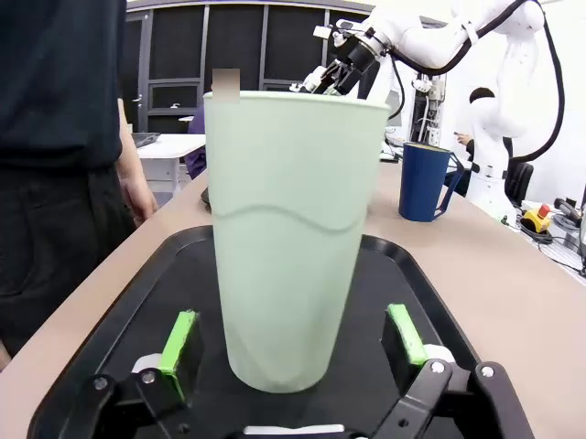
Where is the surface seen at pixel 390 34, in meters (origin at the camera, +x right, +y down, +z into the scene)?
(0.223, -0.432, 0.643)

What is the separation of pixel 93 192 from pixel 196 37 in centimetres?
461.4

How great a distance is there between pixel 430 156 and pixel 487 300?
0.787 feet

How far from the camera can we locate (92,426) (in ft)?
0.219

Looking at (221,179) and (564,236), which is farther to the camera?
(564,236)

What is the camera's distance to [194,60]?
4.148 metres

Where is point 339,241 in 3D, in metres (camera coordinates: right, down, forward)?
(0.021, 0.007, 0.145)

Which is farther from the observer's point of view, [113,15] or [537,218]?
[537,218]

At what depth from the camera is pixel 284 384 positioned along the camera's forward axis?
176mm

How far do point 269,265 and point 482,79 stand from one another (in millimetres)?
4353

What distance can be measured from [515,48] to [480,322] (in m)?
0.884

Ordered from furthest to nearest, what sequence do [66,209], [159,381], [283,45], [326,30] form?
[283,45] → [326,30] → [66,209] → [159,381]

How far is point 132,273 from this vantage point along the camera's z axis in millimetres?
297

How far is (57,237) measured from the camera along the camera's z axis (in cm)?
31.5

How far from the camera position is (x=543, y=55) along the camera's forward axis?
2.310 m

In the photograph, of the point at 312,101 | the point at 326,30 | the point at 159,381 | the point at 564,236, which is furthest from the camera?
the point at 564,236

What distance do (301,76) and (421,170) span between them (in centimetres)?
437.8

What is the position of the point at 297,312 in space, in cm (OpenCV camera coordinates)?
(0.2, 4.2, 15.4)

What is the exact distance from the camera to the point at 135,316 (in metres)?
0.230

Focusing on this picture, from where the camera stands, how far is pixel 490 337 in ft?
0.770

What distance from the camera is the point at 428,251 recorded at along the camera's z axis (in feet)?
1.298

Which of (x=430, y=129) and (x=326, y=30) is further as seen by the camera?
(x=430, y=129)

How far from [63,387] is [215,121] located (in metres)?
0.166
